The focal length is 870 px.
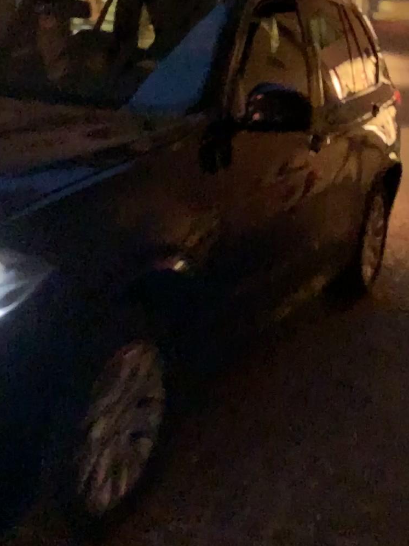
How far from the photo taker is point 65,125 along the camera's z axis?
265 cm

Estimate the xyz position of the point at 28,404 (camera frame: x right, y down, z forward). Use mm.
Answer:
(-425, 319, 2091)

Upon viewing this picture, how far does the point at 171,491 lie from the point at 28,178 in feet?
3.73

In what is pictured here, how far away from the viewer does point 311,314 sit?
4656 millimetres

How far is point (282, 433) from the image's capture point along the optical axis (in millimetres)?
3197

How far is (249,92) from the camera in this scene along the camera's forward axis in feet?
10.4

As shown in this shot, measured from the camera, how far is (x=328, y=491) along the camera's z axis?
2761mm

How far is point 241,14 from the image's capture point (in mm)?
3324

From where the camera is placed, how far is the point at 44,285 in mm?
2113

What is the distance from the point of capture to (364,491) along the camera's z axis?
2.75 metres

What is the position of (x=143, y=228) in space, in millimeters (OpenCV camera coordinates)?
(-171, -124, 2425)

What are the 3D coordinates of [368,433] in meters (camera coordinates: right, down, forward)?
(0.61, 0.60, 3.19)

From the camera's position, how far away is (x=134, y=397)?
8.39 ft
